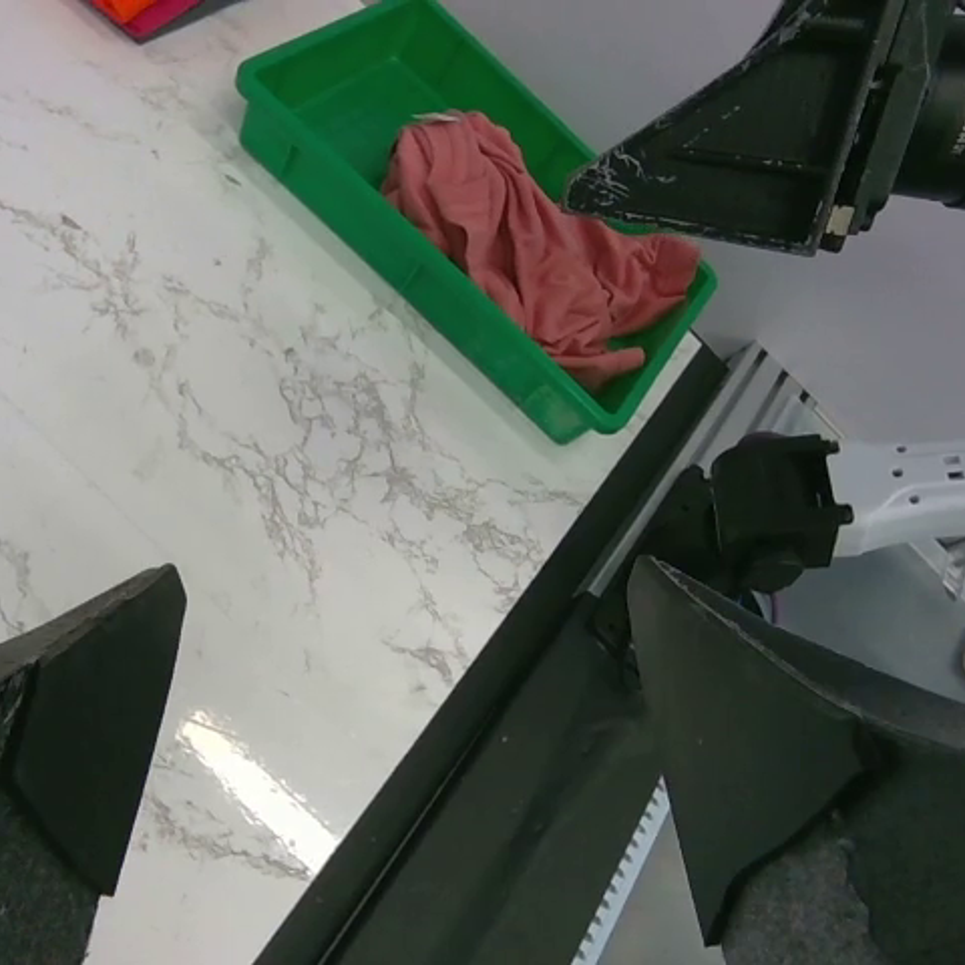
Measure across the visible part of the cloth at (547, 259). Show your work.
True size ≈ 25.7 cm
Edges: (390, 163), (651, 322)
Size in the image = √((651 - 390)² + (322 - 163)²) = 306 px
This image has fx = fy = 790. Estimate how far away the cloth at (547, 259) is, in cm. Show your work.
Depth = focal length · true size / size in the image = 790 · 25.7 / 306 = 66.3 cm
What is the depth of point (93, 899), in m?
0.110
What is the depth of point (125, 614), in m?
0.121
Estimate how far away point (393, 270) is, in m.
0.588
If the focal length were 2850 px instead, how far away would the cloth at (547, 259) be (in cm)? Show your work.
Depth = focal length · true size / size in the image = 2850 · 25.7 / 306 = 239.4 cm
